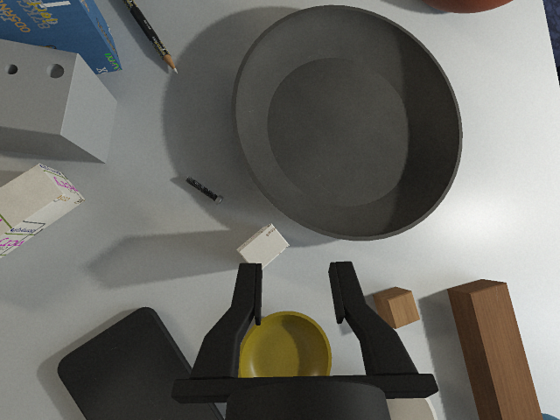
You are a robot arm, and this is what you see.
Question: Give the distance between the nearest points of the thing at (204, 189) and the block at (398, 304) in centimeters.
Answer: ~16.8 centimeters

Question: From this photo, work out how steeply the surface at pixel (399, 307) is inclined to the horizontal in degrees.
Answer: ~0°

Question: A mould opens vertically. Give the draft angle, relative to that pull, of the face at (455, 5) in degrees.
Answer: ~30°

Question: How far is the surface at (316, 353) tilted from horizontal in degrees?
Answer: ~40°

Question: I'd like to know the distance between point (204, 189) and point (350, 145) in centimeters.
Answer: ~15.0 centimeters

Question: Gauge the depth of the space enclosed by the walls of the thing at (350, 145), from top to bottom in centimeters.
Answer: ~2.8 centimeters

